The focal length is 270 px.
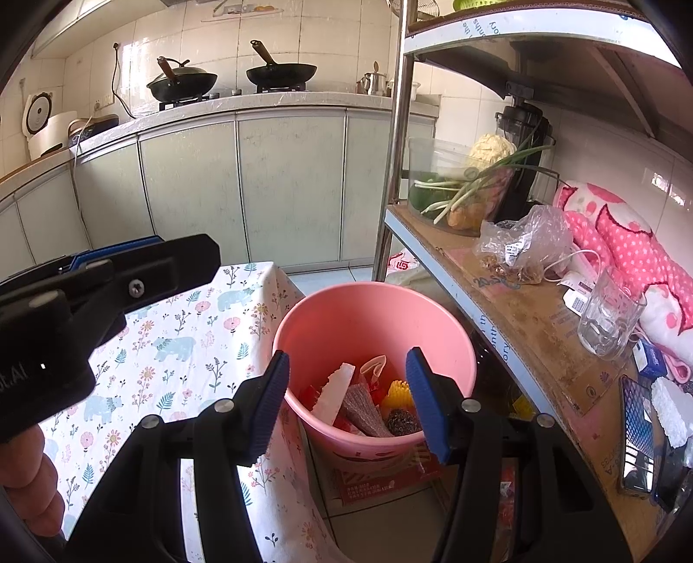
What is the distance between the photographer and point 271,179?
90.5 centimetres

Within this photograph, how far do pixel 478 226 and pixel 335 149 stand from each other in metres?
0.665

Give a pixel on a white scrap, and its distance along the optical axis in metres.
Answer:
[333, 392], 0.309 metres

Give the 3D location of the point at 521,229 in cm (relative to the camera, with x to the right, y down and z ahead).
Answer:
(23.2, -7.5, 29.7)

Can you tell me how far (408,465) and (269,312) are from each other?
334 mm

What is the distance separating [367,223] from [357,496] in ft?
3.287

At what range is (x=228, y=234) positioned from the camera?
3.215ft

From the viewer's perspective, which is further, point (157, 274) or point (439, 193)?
point (439, 193)

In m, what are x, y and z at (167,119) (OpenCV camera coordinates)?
(-0.622, -0.576, 0.631)

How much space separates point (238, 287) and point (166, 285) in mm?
299

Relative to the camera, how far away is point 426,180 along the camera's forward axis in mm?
455

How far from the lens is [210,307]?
0.324m

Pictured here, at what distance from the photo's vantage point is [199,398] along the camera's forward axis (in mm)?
220

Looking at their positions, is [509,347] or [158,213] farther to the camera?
[158,213]

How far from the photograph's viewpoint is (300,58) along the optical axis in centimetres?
102.1

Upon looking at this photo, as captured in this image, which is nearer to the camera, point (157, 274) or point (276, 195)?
point (157, 274)

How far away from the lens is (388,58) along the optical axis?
3.636 ft

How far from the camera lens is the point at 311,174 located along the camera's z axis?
3.066 ft

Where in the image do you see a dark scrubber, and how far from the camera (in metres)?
(400, 422), 0.347 metres
